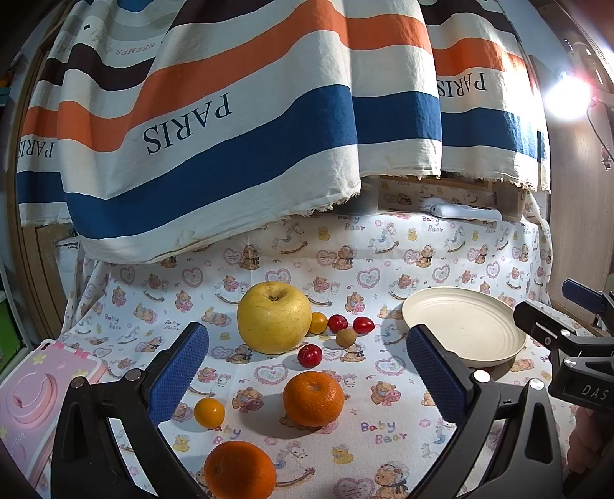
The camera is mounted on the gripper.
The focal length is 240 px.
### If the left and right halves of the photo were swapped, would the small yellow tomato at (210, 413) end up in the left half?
no

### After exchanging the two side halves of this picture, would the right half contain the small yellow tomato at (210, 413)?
yes

